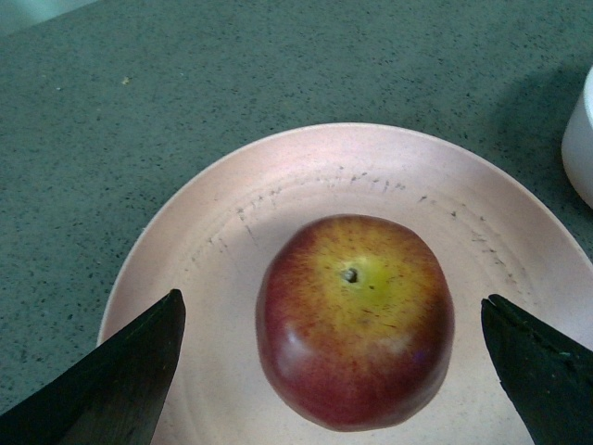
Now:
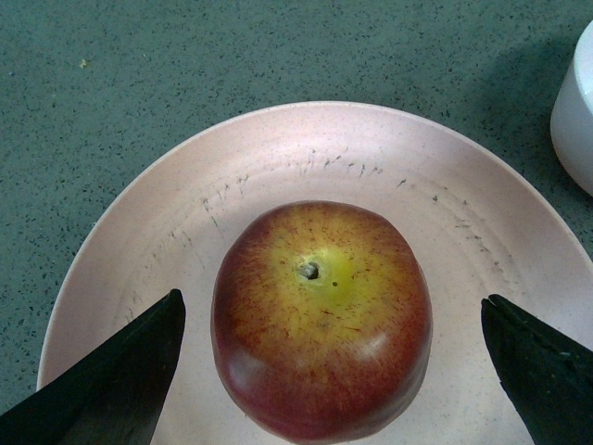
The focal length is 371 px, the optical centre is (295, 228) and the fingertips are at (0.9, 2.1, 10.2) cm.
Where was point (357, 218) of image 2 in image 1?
[390, 230]
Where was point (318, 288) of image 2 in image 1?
[358, 290]
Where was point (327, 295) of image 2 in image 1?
[366, 296]
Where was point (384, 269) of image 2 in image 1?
[415, 275]
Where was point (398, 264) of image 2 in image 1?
[427, 272]
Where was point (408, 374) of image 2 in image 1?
[435, 367]
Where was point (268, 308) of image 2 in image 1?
[315, 306]
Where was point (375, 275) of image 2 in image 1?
[408, 281]
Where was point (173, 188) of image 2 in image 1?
[212, 199]
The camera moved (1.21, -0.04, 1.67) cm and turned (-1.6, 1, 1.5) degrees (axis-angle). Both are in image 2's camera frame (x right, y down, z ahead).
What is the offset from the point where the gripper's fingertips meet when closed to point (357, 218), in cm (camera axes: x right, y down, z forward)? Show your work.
In image 1: (390, 230)
Lens distortion: small
Without the rotation = (390, 230) rotated by (1.6, -1, -1.5) degrees = (383, 217)
Parallax in x = 383 − 357 = 26 px
Pixels from centre = 383 − 295 = 88 px
Depth = (focal length × move right − pixels from centre × move ahead) / parallax = (371 × 1.21 − 88 × 1.67) / 26 = (448.91 − 146.96) / 26 = 301.95 / 26 = 11.6 cm
Right of the camera = (x − centre x) × depth / focal length = (357 − 295) × 11.6 / 371 = 1.9 cm
Down from the camera = (y − centre y) × depth / focal length = (218 − 228) × 11.6 / 371 = -0.3 cm
Offset = (right, down, depth) − fingertips = (1.9, -0.3, 11.6) − (0.9, 2.1, 10.2) = (1.0, -2.4, 1.4) cm
Between the fingers? no
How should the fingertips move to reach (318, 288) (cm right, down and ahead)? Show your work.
In image 1: (358, 290)
Lens distortion: small
Without the rotation = (358, 290) rotated by (1.6, -1, -1.5) degrees = (353, 278)
Parallax in x = 353 − 318 = 35 px
Pixels from centre = 353 − 295 = 58 px
Depth = (focal length × move right − pixels from centre × move ahead) / parallax = (371 × 1.21 − 58 × 1.67) / 35 = (448.91 − 96.86) / 35 = 352.05 / 35 = 10.1 cm
Right of the camera = (x − centre x) × depth / focal length = (318 − 295) × 10.1 / 371 = 0.6 cm
Down from the camera = (y − centre y) × depth / focal length = (288 − 228) × 10.1 / 371 = 1.6 cm
Offset = (right, down, depth) − fingertips = (0.6, 1.6, 10.1) − (0.9, 2.1, 10.2) = (-0.3, -0.5, -0.1) cm
Between the fingers? yes
